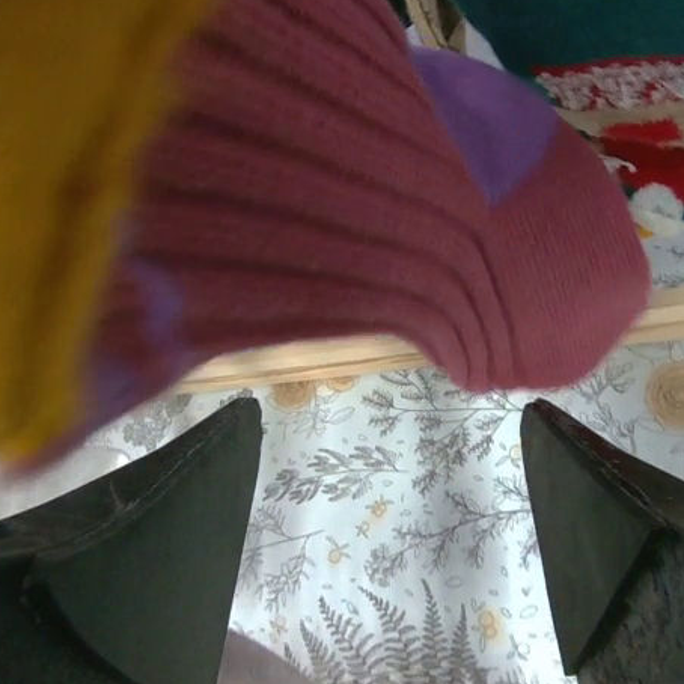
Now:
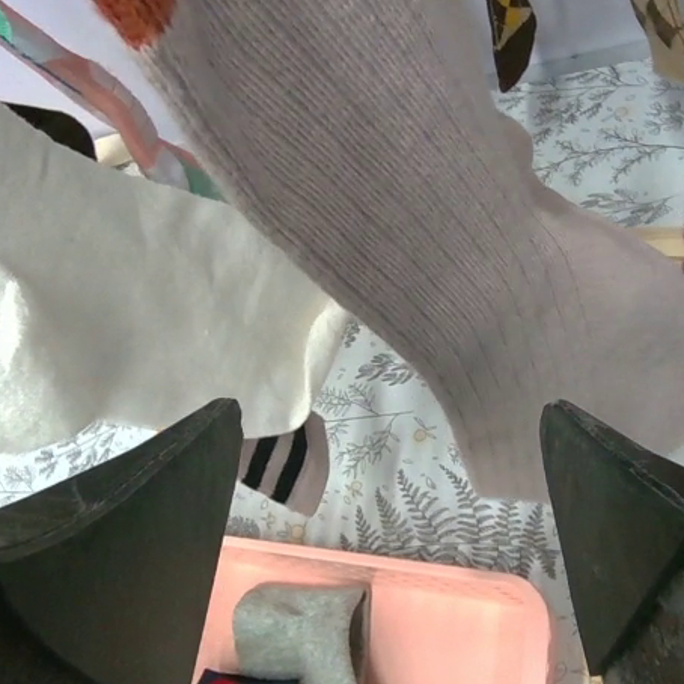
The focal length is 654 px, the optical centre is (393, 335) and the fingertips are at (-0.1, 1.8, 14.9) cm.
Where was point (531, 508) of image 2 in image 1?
[454, 623]
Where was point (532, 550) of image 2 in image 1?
[462, 671]
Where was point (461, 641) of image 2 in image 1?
out of view
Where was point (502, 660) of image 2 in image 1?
out of view
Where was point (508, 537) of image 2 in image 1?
[437, 658]
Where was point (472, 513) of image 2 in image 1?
[398, 636]
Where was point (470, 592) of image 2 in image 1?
out of view
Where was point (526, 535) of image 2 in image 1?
[454, 654]
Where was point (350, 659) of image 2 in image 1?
out of view
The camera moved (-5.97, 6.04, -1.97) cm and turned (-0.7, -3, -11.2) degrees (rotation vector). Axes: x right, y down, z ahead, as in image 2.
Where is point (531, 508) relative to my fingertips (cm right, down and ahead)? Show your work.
In image 1: (454, 623)
Lens distortion: small
Corrected for the turn = (454, 623) rotated by (0.7, 3, 11.2) degrees = (432, 624)
Parallax in y = 624 − 508 = 116 px
Pixels from centre = 624 − 335 = 289 px
Depth = (focal length × move down − pixels from centre × move ahead) / parallax = (654 × 6.04 − 289 × (-1.97)) / 116 = (3950.16 − (-569.33)) / 116 = 4519.49 / 116 = 39.0 cm
Right of the camera = (x − centre x) × depth / focal length = (531 − 393) × 39.0 / 654 = 8.2 cm
Down from the camera = (y − centre y) × depth / focal length = (508 − 335) × 39.0 / 654 = 10.3 cm
Offset = (right, down, depth) − fingertips = (8.2, 10.3, 39.0) − (-0.1, 1.8, 14.9) = (8.3, 8.5, 24.1) cm
Is that point where the fingertips would close? no
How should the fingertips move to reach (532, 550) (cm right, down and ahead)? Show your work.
In image 1: (462, 671)
Lens distortion: small
Corrected for the turn = (462, 671) rotated by (0.7, 3, 11.2) degrees = (430, 673)
Parallax in y = 673 − 550 = 123 px
Pixels from centre = 673 − 335 = 338 px
Depth = (focal length × move down − pixels from centre × move ahead) / parallax = (654 × 6.04 − 338 × (-1.97)) / 123 = (3950.16 − (-665.86)) / 123 = 4616.02 / 123 = 37.5 cm
Right of the camera = (x − centre x) × depth / focal length = (532 − 393) × 37.5 / 654 = 8.0 cm
Down from the camera = (y − centre y) × depth / focal length = (550 − 335) × 37.5 / 654 = 12.3 cm
Offset = (right, down, depth) − fingertips = (8.0, 12.3, 37.5) − (-0.1, 1.8, 14.9) = (8.1, 10.5, 22.6) cm
Is that point where the fingertips would close? no
